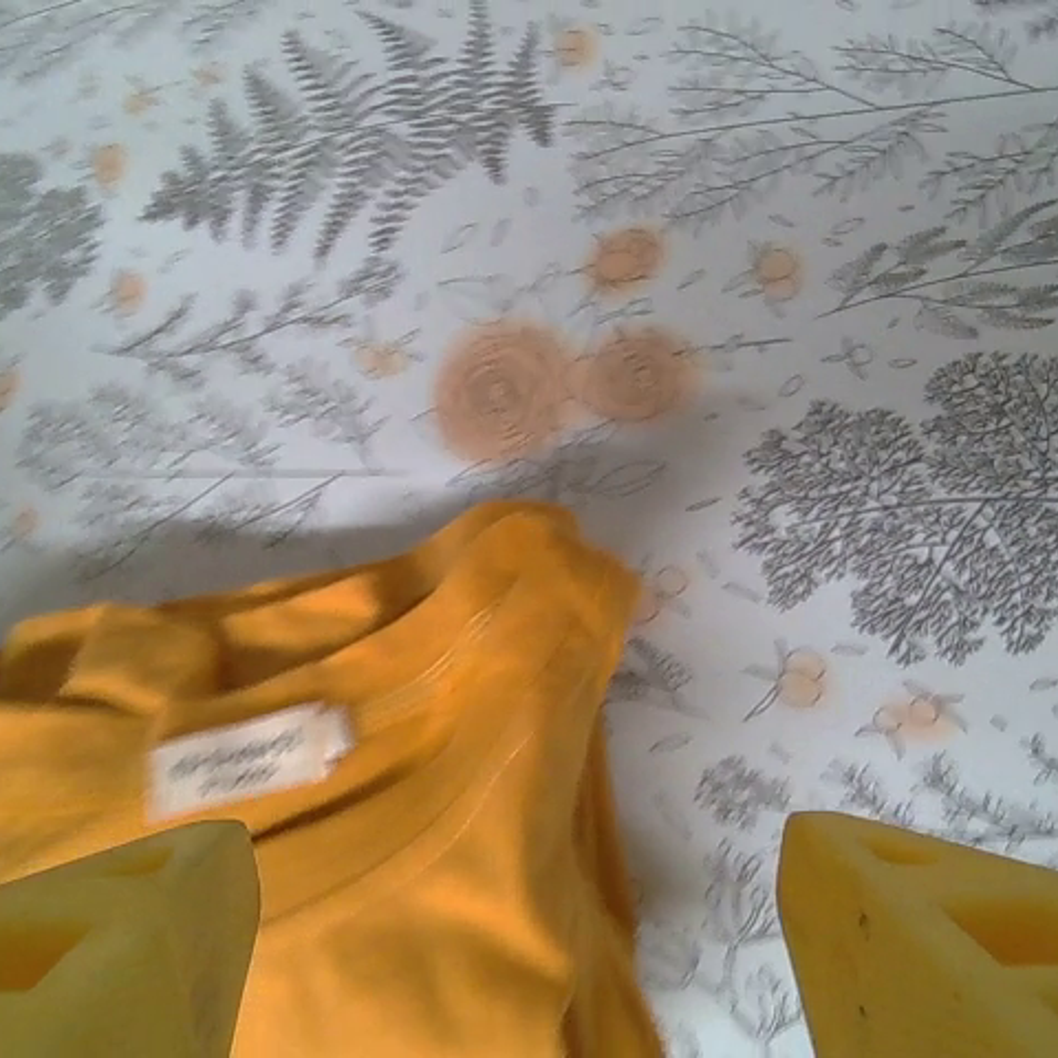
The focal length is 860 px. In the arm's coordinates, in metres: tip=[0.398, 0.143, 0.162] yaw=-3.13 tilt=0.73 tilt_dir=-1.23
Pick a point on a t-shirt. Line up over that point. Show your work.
T-shirt: pixel (415, 770)
Going straight down, the gripper lands at: (663, 790)
Gap right in the image ≈ -0.048 m
Gap up in the image ≈ 0.008 m
Image right, in the arm's axes = (cos(yaw), sin(yaw)) = (cos(-3.13), sin(-3.13)) = (-1.000, -0.012)
Image up, in the arm's axes = (-sin(yaw), cos(yaw)) = (0.012, -1.000)
Move = gap right × image right + gap up × image up = -0.048 × (-1.000, -0.012) + 0.008 × (0.012, -1.000) = (0.048, -0.007) m
Goal = tip + move = (0.398, 0.143) + (0.048, -0.007) = (0.446, 0.136) m
Length of the move = √(0.048² + (-0.007)²) = 0.049 m
Already lined up (within 0.02 m)? 0.049 ≥ 0.02, so no
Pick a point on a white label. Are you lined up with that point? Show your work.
White label: pixel (292, 748)
Going straight down, the gripper lands at: (663, 790)
Gap right in the image ≈ -0.076 m
Gap up in the image ≈ 0.012 m
Image right, in the arm's axes = (cos(yaw), sin(yaw)) = (cos(-3.13), sin(-3.13)) = (-1.000, -0.012)
Image up, in the arm's axes = (-sin(yaw), cos(yaw)) = (0.012, -1.000)
Move = gap right × image right + gap up × image up = -0.076 × (-1.000, -0.012) + 0.012 × (0.012, -1.000) = (0.076, -0.011) m
Goal = tip + move = (0.398, 0.143) + (0.076, -0.011) = (0.474, 0.132) m
Length of the move = √(0.076² + (-0.011)²) = 0.077 m
Lined up (within 0.02 m)? 0.077 ≥ 0.02, so no
